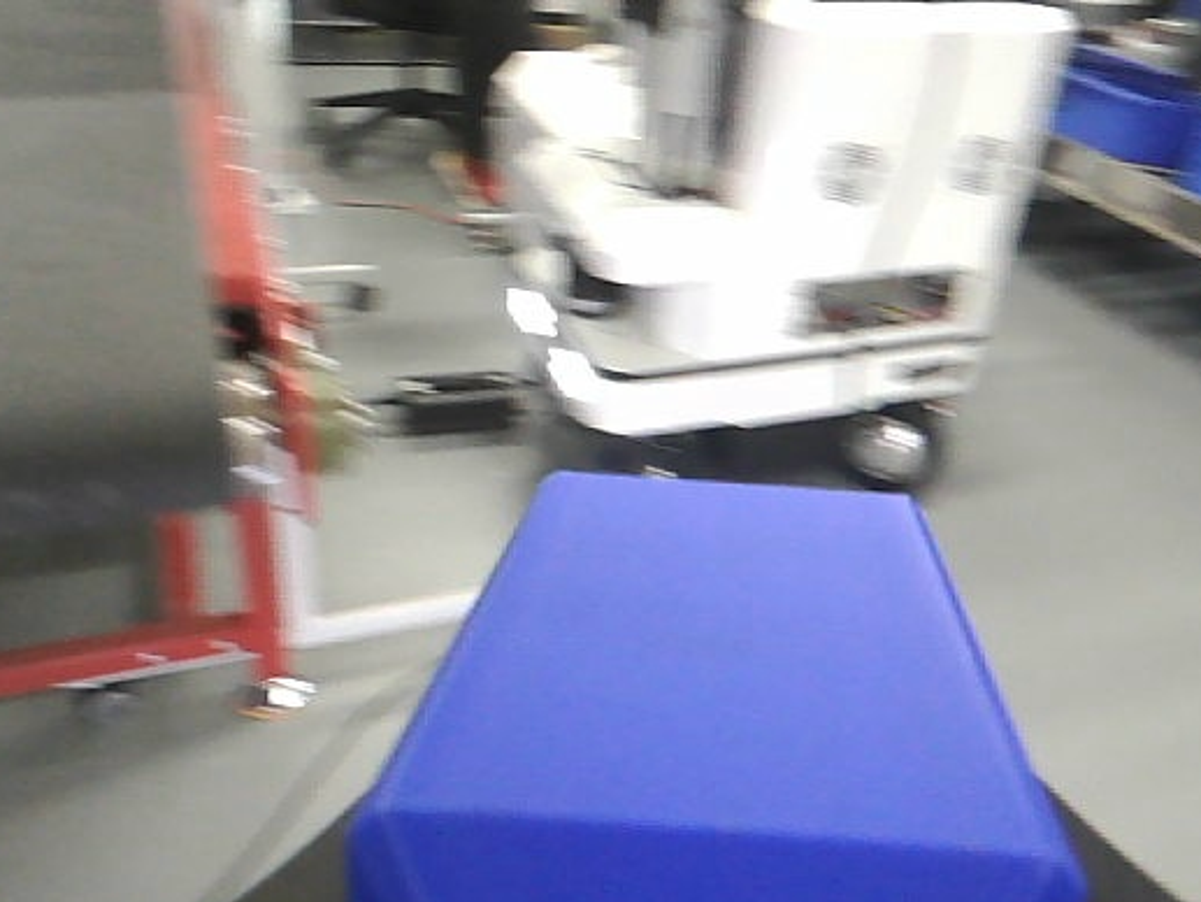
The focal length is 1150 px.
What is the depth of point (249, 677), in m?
1.591
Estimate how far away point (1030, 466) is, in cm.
229.9
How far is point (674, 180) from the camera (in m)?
1.786
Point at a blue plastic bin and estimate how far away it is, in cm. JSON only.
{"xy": [716, 700], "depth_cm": 9.0}
